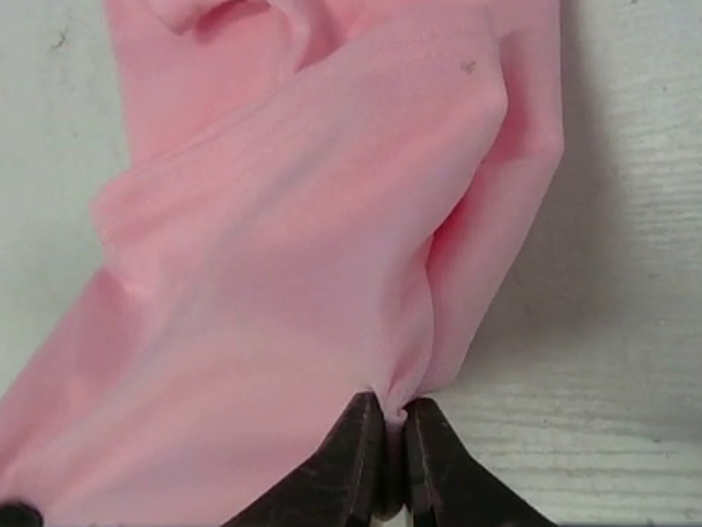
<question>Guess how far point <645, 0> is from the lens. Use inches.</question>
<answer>Around 8.6 inches</answer>
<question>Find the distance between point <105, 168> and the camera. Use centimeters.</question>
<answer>Around 34.7 centimeters</answer>
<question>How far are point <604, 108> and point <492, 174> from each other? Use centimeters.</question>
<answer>Around 4.4 centimeters</answer>
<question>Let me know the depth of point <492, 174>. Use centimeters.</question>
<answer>Around 21.4 centimeters</answer>
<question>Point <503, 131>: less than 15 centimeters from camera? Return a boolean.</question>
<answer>False</answer>
